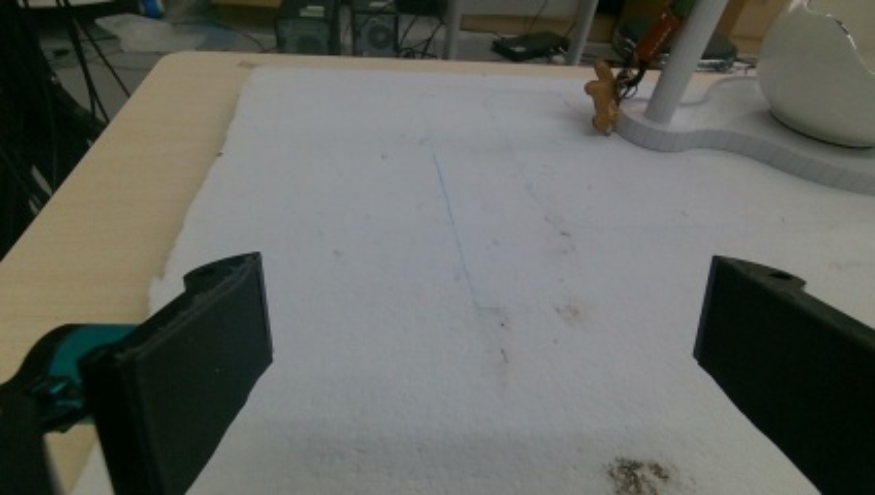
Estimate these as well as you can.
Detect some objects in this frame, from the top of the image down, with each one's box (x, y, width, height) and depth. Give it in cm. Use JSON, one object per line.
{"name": "white bowl", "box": [757, 0, 118, 146], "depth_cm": 30.5}
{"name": "black electronic device", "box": [491, 31, 79, 31], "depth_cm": 225.0}
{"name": "brown wooden figure", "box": [584, 60, 35, 76], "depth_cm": 32.6}
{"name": "white foam sheet", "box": [153, 68, 722, 427], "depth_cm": 21.1}
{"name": "grey wavy stand", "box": [615, 76, 260, 120], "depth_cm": 35.0}

